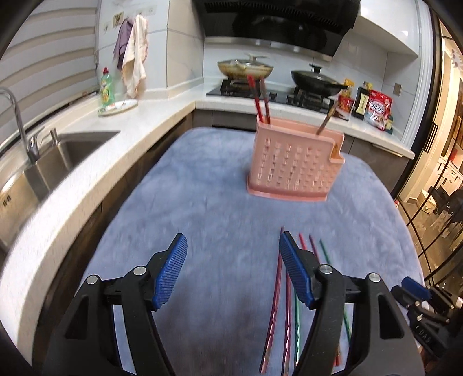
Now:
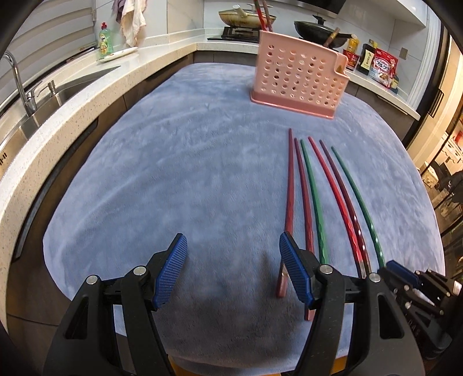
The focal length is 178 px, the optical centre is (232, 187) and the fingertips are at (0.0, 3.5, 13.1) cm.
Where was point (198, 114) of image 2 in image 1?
[197, 215]
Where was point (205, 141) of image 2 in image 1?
[204, 249]
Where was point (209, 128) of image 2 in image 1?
[208, 233]
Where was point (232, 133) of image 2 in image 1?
[228, 239]
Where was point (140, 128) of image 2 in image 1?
[144, 225]
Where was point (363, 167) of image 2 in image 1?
[349, 254]
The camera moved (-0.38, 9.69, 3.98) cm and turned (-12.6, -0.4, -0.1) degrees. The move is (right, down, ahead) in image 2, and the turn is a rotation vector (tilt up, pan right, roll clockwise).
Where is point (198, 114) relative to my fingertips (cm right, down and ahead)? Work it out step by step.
Same point in image 1: (197, 215)
Lens distortion: too large to triangulate
Depth: about 27.2 cm
Right of the camera: about -5.4 cm
Down from the camera: about -12.0 cm
Offset = (right, down, depth) - fingertips = (-5.4, -12.0, 27.2) - (0.0, 3.5, 13.1) = (-5.4, -15.5, 14.1) cm
If I closed now, would that point be between the fingertips? no
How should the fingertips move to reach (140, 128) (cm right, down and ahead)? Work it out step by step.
Same point in image 1: (144, 225)
Lens distortion: too large to triangulate
Depth: about 24.4 cm
Right of the camera: about -14.4 cm
Down from the camera: about -9.4 cm
Offset = (right, down, depth) - fingertips = (-14.4, -9.4, 24.4) - (0.0, 3.5, 13.1) = (-14.4, -12.9, 11.3) cm
If I closed now, would that point be between the fingertips? no
